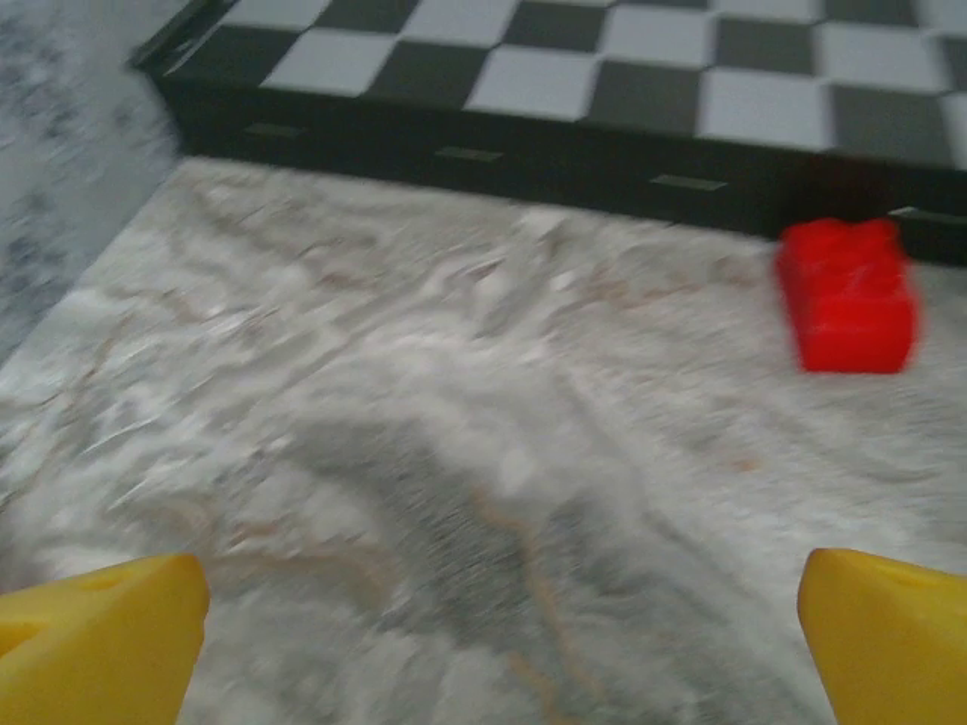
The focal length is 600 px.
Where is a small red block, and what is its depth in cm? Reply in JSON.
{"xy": [846, 295], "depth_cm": 18.4}
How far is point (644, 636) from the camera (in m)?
0.148
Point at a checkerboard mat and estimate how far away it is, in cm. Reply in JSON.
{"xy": [605, 61], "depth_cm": 22.0}
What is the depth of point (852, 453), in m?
0.172
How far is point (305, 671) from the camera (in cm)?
14.6
